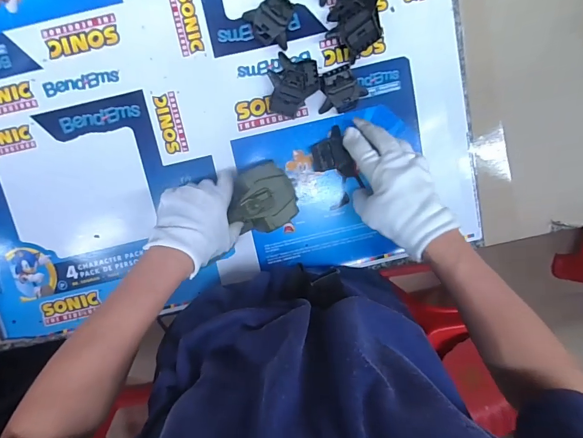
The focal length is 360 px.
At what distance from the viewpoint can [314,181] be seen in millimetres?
521

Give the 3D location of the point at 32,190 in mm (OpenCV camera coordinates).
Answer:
(-357, -38, 473)

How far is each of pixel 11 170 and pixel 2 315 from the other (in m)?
0.21

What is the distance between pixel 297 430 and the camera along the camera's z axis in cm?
18.7

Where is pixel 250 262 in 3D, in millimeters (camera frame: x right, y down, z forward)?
(-60, 64, 519)

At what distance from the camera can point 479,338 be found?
38.5cm

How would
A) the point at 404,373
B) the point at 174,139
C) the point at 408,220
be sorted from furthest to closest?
1. the point at 174,139
2. the point at 408,220
3. the point at 404,373

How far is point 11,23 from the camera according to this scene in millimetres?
454

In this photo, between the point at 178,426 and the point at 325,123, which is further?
the point at 325,123

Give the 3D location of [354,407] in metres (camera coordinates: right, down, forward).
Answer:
(0.035, 0.106, 0.201)

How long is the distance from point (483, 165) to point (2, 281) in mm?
696

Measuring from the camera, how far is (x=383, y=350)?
0.28 metres

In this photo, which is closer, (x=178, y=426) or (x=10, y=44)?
(x=178, y=426)

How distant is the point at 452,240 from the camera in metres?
0.41

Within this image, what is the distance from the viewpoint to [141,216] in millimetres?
491

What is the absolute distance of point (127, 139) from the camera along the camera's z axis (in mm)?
483

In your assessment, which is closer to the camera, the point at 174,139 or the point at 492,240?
the point at 174,139

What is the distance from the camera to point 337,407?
0.663 feet

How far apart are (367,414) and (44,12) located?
1.902ft

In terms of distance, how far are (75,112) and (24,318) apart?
0.996 feet

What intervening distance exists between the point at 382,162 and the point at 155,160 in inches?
11.67

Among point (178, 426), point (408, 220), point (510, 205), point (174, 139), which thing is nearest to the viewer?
point (178, 426)

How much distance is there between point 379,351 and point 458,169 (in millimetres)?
359
